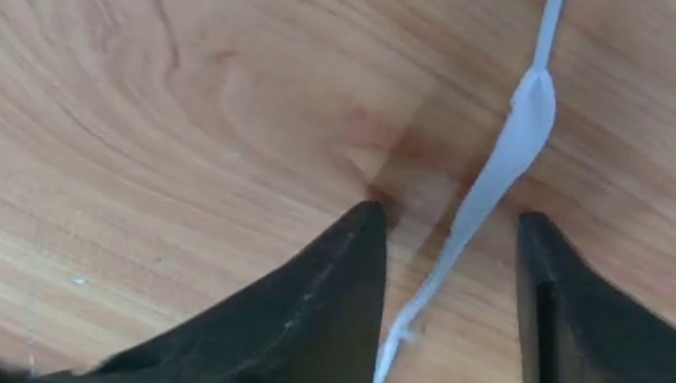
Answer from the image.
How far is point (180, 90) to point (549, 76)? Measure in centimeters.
6.7
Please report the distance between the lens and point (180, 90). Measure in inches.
5.6
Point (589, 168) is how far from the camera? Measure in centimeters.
13.9
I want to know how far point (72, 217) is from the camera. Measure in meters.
0.165
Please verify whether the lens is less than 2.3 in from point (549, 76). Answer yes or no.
no
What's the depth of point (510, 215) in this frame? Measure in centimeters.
14.8
